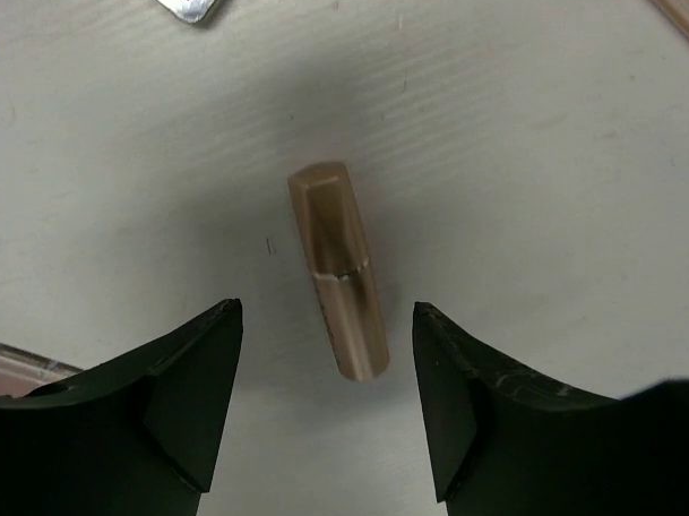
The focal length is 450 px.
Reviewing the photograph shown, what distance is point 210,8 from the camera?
12.1 centimetres

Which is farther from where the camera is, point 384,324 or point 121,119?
point 384,324

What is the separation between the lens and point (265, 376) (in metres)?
0.19

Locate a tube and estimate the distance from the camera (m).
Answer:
(342, 274), 0.151 m

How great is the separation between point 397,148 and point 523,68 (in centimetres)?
4.7

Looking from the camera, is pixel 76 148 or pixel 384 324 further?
pixel 384 324

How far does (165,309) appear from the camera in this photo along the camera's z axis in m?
0.17

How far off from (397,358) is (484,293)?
4.5 centimetres

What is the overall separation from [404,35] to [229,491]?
0.21 m

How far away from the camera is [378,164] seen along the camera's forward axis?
0.15m

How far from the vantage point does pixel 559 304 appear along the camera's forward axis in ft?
0.62

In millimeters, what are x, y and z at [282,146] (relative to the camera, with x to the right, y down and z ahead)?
(-20, -36, 143)

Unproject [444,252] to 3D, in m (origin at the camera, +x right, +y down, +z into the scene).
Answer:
(0.038, -0.002, 0.169)

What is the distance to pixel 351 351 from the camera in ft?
0.55

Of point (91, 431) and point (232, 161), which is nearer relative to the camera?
point (91, 431)

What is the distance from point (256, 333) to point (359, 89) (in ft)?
0.32

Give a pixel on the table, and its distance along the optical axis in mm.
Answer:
(553,155), 156 mm

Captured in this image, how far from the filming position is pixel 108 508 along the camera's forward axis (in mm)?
70

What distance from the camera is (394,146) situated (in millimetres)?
148
